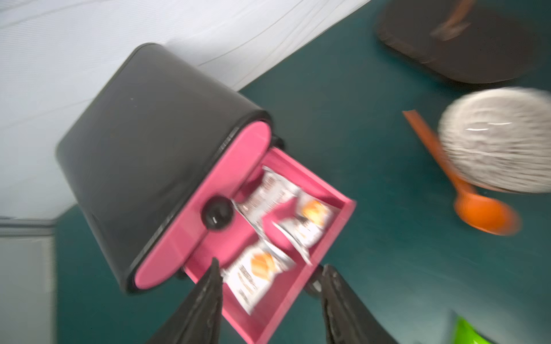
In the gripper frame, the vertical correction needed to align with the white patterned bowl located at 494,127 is 0.025 metres up.
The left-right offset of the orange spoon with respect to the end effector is 0.252 metres right.
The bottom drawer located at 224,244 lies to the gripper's left.
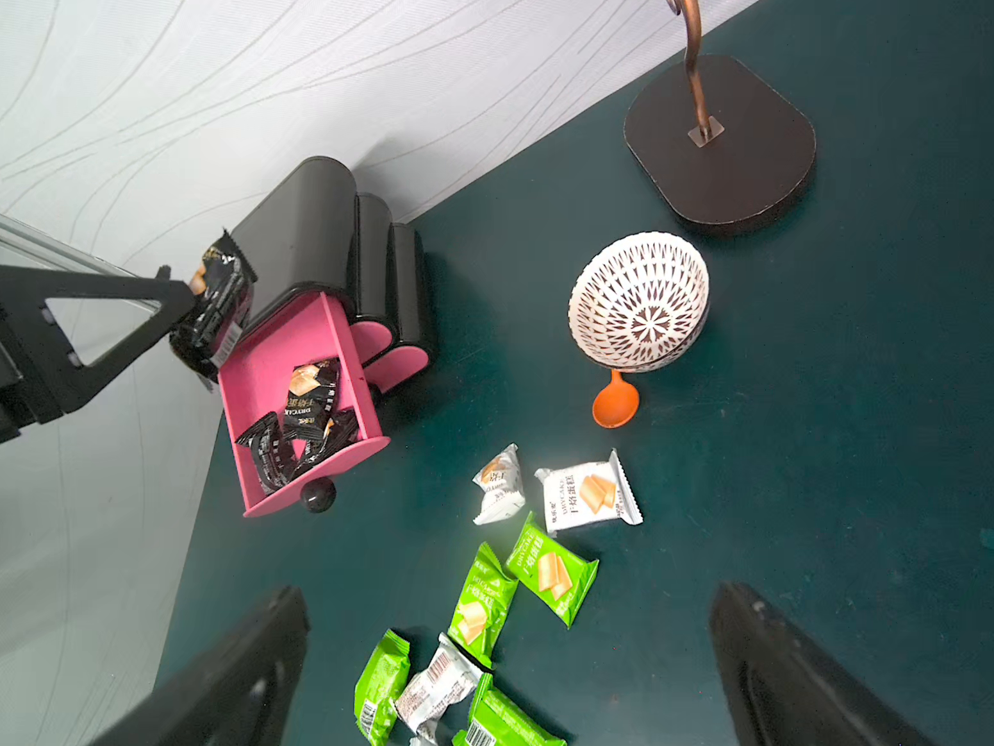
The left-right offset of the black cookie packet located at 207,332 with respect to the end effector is 0.165 metres left.
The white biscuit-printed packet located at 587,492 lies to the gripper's right.
